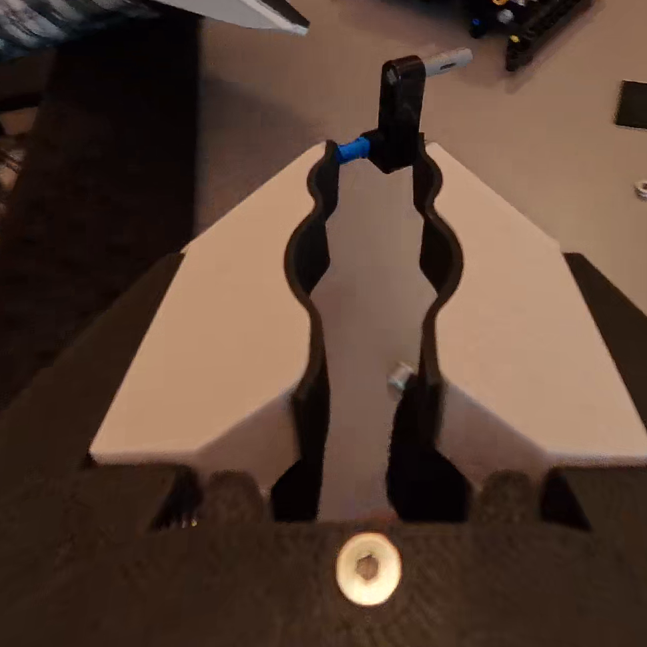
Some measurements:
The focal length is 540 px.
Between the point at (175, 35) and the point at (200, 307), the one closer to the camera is the point at (200, 307).
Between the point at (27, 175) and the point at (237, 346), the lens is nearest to the point at (237, 346).
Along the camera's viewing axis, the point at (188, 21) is 34.4 centimeters out.
